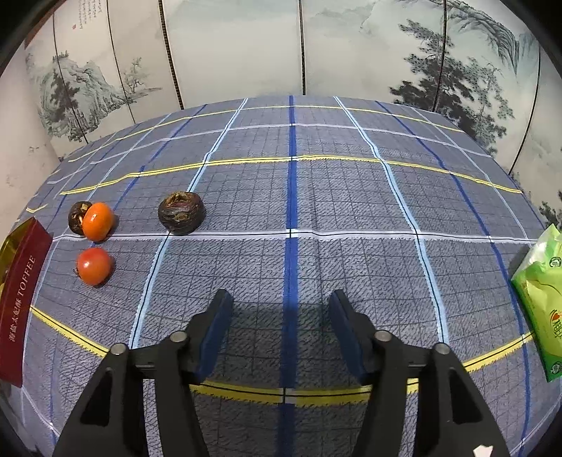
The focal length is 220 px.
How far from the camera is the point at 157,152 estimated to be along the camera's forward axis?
0.942ft

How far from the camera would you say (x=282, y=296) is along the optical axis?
130mm

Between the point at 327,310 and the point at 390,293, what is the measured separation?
0.146 ft

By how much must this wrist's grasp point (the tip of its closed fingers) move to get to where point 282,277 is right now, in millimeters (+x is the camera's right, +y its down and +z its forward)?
(1, -12, 9)

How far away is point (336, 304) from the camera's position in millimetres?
105

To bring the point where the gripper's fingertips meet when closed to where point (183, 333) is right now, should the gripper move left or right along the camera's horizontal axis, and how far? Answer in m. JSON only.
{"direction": "left", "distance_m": 0.038}

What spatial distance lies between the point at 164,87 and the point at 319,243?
0.976 meters

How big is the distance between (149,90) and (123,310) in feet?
3.477

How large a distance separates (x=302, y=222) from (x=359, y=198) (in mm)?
60

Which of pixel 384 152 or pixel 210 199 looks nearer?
pixel 210 199

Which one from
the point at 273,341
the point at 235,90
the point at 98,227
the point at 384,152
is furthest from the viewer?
the point at 235,90

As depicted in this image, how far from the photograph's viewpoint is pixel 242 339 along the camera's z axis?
11.3 centimetres

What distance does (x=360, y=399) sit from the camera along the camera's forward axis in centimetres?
8.5

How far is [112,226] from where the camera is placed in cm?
18.5

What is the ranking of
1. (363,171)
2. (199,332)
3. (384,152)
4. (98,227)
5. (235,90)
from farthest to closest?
1. (235,90)
2. (384,152)
3. (363,171)
4. (98,227)
5. (199,332)

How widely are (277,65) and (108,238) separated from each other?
2.511ft

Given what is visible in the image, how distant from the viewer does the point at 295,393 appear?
0.092 m

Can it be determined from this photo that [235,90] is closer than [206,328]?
No

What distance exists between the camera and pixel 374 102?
400 mm

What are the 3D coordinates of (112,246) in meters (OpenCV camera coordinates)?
(-0.164, 0.008, 0.166)

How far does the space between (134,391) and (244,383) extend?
0.064 m

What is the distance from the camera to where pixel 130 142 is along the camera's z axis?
353mm

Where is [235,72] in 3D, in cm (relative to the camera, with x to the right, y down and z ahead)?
(-16.1, -61.3, 61.3)

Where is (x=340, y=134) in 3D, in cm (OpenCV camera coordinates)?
(8.7, -14.7, 27.1)

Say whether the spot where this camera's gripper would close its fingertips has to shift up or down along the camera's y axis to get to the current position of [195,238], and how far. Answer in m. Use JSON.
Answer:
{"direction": "up", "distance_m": 0.037}

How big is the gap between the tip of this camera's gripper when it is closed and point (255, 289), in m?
0.017

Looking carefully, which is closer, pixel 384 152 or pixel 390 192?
pixel 390 192
